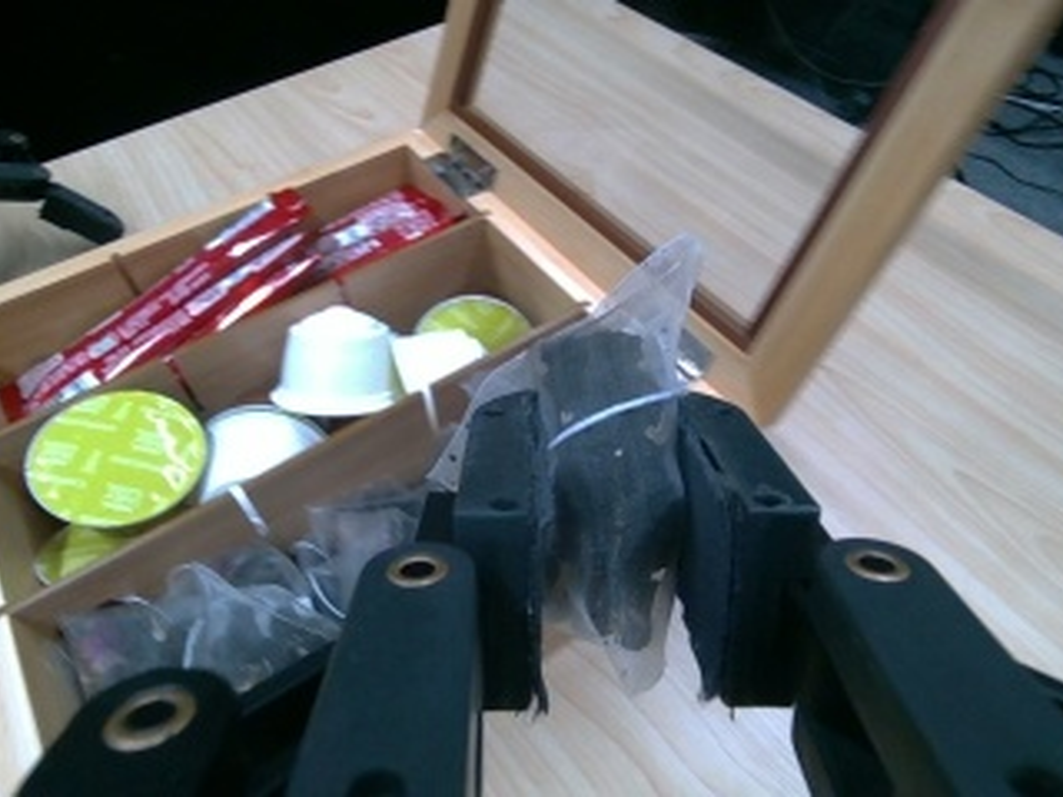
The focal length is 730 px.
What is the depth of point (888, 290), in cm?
37.9
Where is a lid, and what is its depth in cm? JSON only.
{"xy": [117, 449], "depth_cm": 24.0}
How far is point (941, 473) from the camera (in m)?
0.310
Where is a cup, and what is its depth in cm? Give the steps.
Location: (337, 363)
Endpoints: (333, 307), (333, 416)
Apparent span = 416 - 307 = 109 px
Physical span: about 4.2 cm
Distance = focal length * physical span / apparent span = 730 * 4.2 / 109 = 28.1 cm
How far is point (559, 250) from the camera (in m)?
0.290
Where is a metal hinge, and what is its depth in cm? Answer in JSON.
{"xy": [460, 167], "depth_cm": 32.9}
